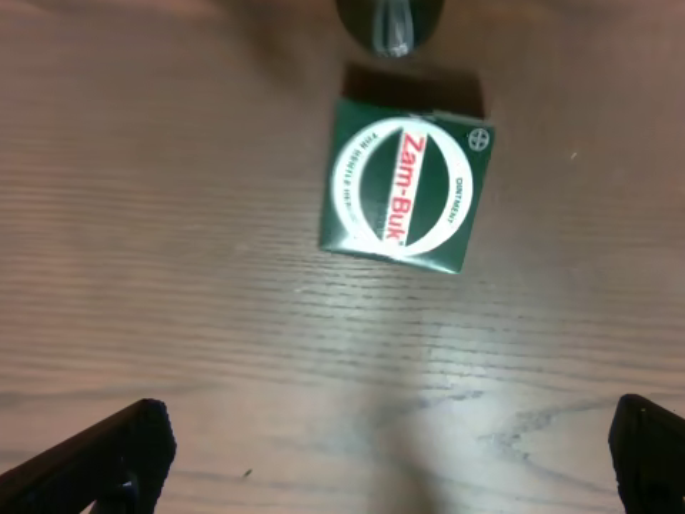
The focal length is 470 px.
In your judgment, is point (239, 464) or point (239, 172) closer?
point (239, 172)

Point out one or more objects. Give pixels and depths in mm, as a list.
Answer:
- green box [406,182]: 182 mm

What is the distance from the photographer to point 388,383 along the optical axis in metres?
0.246

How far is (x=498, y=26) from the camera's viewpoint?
0.180 metres

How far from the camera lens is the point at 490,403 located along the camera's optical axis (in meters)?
0.245

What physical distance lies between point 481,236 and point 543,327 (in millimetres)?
60

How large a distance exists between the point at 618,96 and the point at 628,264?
79 millimetres

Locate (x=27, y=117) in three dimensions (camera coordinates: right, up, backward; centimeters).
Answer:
(-13.6, 6.1, -21.2)

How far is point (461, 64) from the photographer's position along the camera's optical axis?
0.613ft

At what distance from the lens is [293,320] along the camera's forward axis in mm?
237

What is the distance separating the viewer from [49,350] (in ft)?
0.839

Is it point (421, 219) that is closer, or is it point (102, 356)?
point (421, 219)

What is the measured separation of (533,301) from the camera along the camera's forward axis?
0.222m

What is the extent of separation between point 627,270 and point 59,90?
0.880 feet

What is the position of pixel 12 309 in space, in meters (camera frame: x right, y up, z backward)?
(-0.168, -0.027, -0.248)

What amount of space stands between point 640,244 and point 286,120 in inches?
6.78

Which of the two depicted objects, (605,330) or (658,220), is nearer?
(658,220)

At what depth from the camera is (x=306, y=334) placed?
0.785ft
